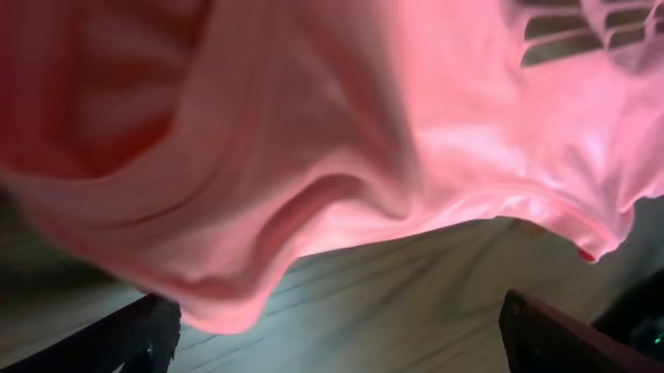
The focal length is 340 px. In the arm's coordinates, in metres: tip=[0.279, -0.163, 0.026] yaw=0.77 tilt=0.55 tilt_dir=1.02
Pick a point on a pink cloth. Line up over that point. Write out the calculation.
Pink cloth: at (243, 135)
Where the gripper would land: (286, 255)
Gap right in the picture ≈ -0.011 m
Gap up in the picture ≈ 0.044 m
Picture right, in the arm's axes = (cos(yaw), sin(yaw)) = (cos(0.77), sin(0.77)) = (0.718, 0.696)
Picture up, in the arm's axes = (-sin(yaw), cos(yaw)) = (-0.696, 0.718)
Move = gap right × picture right + gap up × picture up = -0.011 × (0.718, 0.696) + 0.044 × (-0.696, 0.718) = (-0.039, 0.024) m
Goal = tip + move = (0.279, -0.163) + (-0.039, 0.024) = (0.240, -0.139) m
Distance to move = √((-0.039)² + 0.024²) = 0.046 m
Lined up before moving (within 0.02 m)? 0.046 ≥ 0.02, so no
